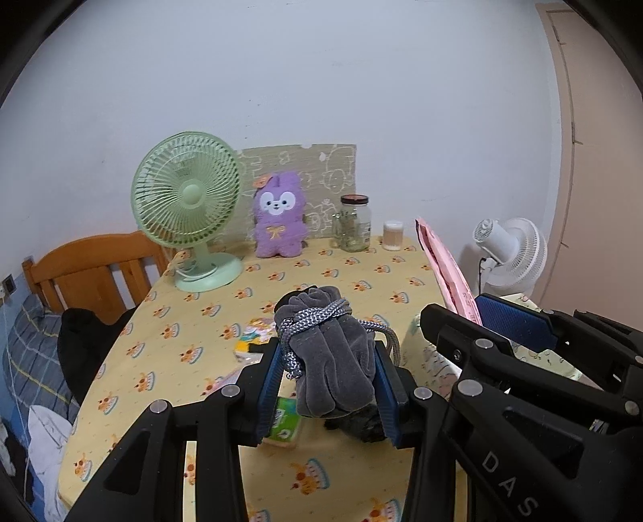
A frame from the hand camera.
* **camera range to pixel <455, 270>:** 12 cm
* **less depth (pixel <138, 360> vs pixel <465, 102>):** Pixel <138, 360>
* **farther item, pixel <323, 334> vs pixel <472, 202>:** Pixel <472, 202>
* **camera range to pixel <531, 215>:** 81 cm
* **pixel <317, 235> range from camera:** 73 cm
* **pixel <465, 102> to pixel <138, 360> dist:** 108 cm
* **point-to-point distance pixel <455, 270>–pixel <472, 202>:** 83 cm
